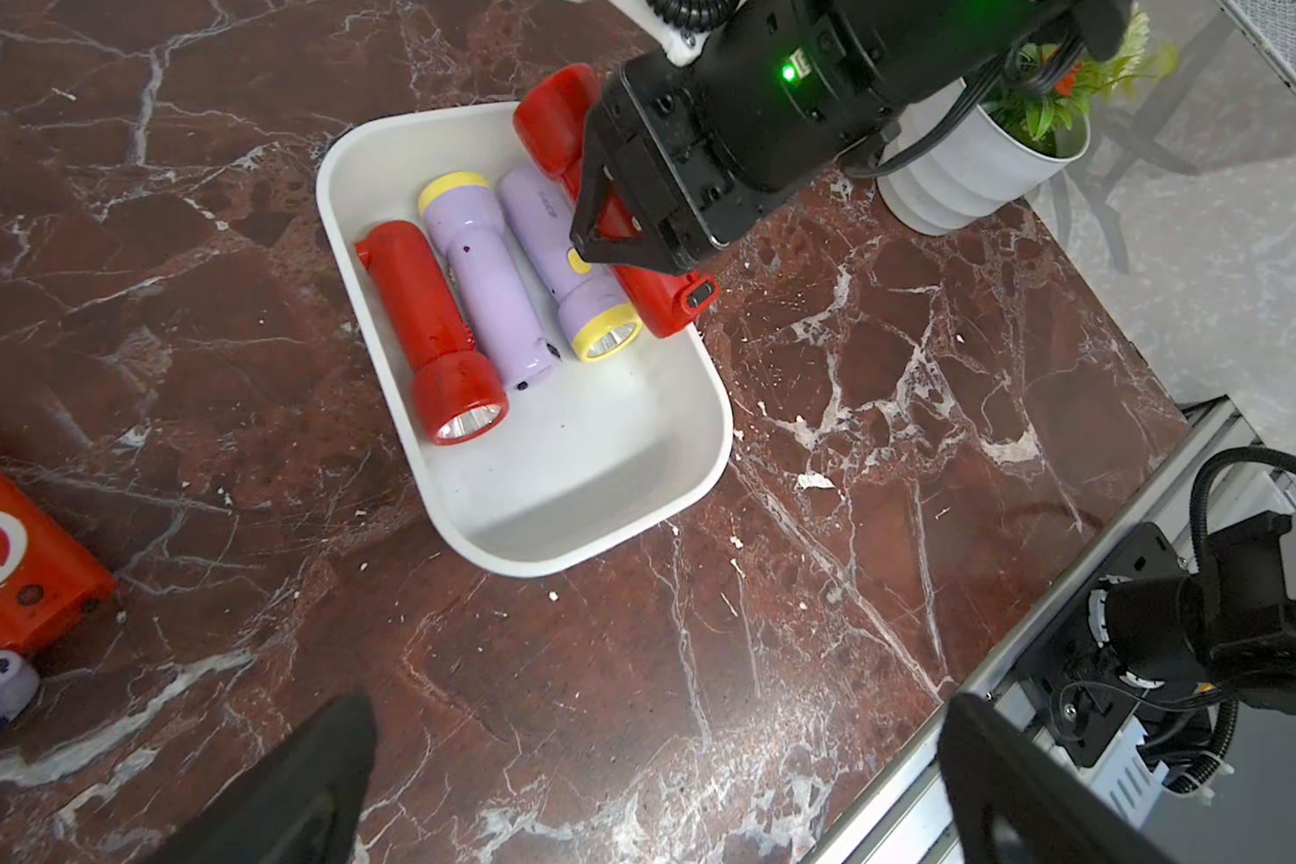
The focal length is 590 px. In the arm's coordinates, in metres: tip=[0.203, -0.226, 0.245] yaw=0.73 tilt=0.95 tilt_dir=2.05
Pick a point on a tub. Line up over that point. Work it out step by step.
Tub: pixel (592, 460)
Where the gripper would land: (500, 696)
Offset right in the picture ≈ 0.041 m
Offset up in the picture ≈ 0.121 m
Picture right, in the arm's axes = (cos(yaw), sin(yaw)) = (cos(0.73), sin(0.73)) = (0.745, 0.667)
Picture up, in the arm's axes = (-sin(yaw), cos(yaw)) = (-0.667, 0.745)
Move = offset right × picture right + offset up × picture up = 0.041 × (0.745, 0.667) + 0.121 × (-0.667, 0.745) = (-0.050, 0.117) m
New position = tip + move = (0.203, -0.226) + (-0.050, 0.117) = (0.153, -0.109) m
Distance to move = √((-0.050)² + 0.117²) = 0.127 m
Lined up to begin with (within 0.02 m)? 0.127 ≥ 0.02, so no
